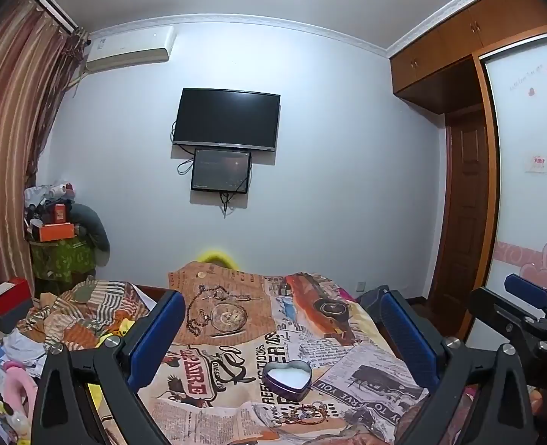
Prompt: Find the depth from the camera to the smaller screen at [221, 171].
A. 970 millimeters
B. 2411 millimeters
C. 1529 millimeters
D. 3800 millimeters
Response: C.

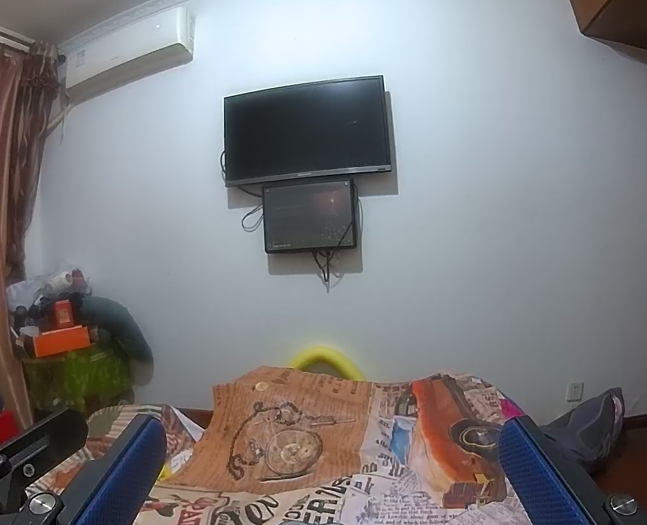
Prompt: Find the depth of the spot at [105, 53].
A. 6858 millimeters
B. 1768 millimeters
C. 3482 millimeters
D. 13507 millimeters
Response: B.

